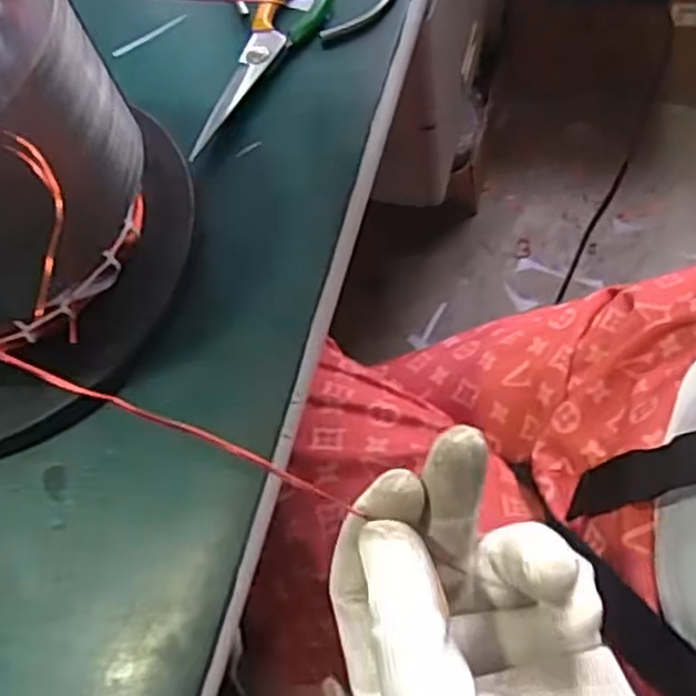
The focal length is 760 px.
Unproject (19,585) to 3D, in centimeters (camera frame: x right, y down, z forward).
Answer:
(-12.3, 8.5, 33.0)

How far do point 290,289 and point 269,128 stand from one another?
9.3 centimetres

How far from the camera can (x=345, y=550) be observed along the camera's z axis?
0.826 feet

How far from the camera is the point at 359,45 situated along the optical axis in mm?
418

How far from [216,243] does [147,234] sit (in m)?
0.034

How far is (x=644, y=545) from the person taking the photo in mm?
382

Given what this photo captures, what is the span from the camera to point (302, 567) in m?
0.471

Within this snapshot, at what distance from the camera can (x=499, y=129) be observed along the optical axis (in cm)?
133.7

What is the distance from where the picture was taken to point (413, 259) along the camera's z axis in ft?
3.863

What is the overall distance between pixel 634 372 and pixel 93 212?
32.1 centimetres

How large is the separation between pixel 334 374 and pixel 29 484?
21.8 cm

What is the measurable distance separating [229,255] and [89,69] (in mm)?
109

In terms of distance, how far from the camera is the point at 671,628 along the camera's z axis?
0.362 meters

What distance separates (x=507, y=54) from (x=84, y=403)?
111.9 centimetres

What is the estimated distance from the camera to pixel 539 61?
49.45 inches

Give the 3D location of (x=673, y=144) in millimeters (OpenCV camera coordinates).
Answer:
(579, -363, 1251)

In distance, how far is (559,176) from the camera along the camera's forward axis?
1272 mm

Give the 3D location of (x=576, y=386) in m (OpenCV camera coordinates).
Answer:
(0.147, 0.020, 0.481)
